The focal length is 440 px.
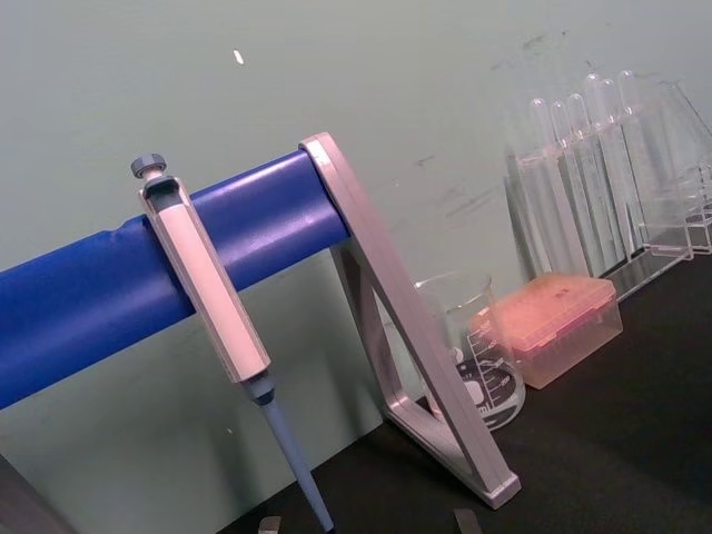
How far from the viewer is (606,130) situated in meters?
0.59

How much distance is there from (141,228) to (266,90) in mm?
252

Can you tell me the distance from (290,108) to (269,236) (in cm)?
23.3

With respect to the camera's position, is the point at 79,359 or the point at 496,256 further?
the point at 496,256

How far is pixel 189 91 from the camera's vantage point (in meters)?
0.42

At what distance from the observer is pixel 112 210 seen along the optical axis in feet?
1.33

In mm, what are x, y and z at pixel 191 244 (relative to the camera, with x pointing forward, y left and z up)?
(239, 91, 9)

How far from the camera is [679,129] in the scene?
666mm

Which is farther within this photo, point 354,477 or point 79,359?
point 354,477

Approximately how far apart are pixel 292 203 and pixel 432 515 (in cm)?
29.2

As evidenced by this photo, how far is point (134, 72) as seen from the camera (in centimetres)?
40.1

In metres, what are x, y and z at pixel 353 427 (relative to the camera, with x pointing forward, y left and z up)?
(0.501, 0.005, -0.192)

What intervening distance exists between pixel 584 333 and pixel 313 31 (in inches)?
17.19

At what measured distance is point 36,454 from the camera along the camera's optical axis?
0.38 m

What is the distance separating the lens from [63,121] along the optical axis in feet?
1.26

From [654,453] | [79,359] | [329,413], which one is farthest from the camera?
[329,413]

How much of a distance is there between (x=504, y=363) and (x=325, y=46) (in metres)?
0.38

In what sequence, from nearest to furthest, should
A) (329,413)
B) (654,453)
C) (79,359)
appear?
1. (79,359)
2. (654,453)
3. (329,413)

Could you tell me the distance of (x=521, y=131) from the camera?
0.57m

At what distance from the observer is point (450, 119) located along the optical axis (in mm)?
530

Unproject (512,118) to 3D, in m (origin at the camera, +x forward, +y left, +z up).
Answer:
(0.565, -0.200, 0.184)

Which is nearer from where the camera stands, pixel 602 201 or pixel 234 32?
pixel 234 32

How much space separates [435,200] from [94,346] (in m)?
0.40
